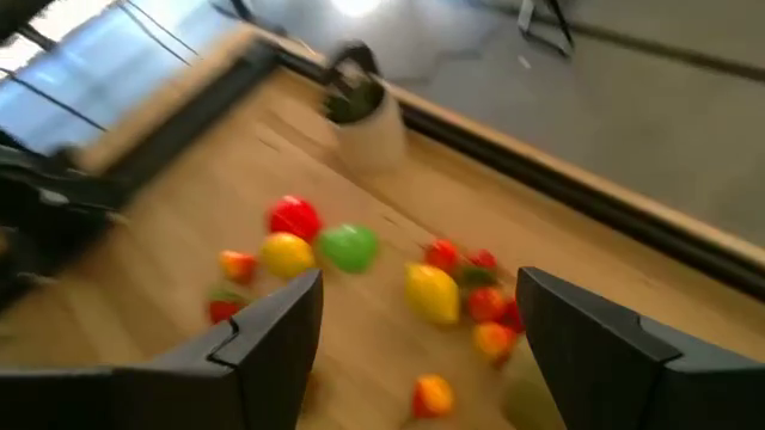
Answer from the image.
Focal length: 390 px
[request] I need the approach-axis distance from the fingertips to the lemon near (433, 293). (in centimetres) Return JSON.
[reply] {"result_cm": 17.8}
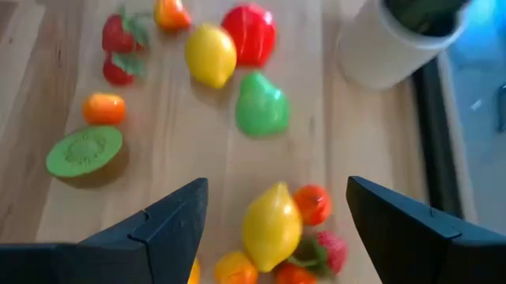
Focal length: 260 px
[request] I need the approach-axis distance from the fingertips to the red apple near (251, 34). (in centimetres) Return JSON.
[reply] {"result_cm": 15.5}
